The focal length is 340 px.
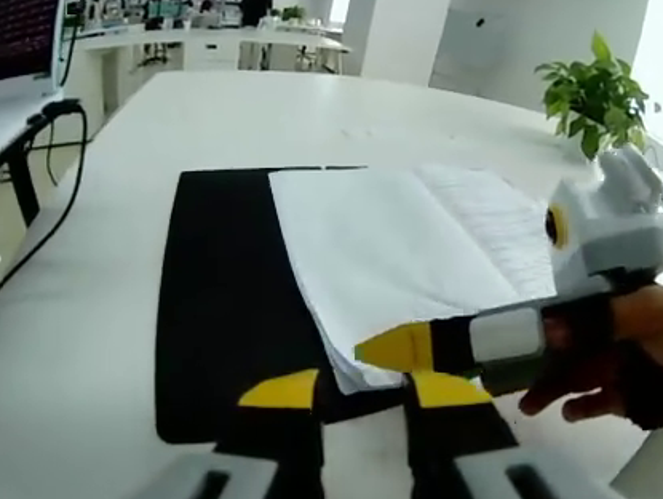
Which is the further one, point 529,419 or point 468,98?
point 468,98

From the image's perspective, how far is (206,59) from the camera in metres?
1.914

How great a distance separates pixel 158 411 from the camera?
169mm

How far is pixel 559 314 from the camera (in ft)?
0.400

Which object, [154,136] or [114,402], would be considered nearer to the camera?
[114,402]

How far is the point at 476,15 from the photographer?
103.87 inches

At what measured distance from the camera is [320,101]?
2.337 feet

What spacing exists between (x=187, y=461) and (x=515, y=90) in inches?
129.57

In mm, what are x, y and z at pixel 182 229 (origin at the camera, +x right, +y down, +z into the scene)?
(-144, -17, 303)

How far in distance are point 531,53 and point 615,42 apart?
2.825ft

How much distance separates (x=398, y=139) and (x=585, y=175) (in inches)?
20.53

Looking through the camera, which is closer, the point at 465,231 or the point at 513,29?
the point at 465,231

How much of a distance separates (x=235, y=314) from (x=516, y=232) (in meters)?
0.317

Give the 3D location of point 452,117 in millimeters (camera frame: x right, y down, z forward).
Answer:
(320, -349, 803)

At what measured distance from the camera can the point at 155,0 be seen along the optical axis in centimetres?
364.4

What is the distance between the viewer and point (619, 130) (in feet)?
1.876

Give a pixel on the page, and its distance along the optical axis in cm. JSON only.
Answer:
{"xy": [393, 245], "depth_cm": 31.8}

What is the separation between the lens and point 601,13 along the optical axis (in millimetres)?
1471
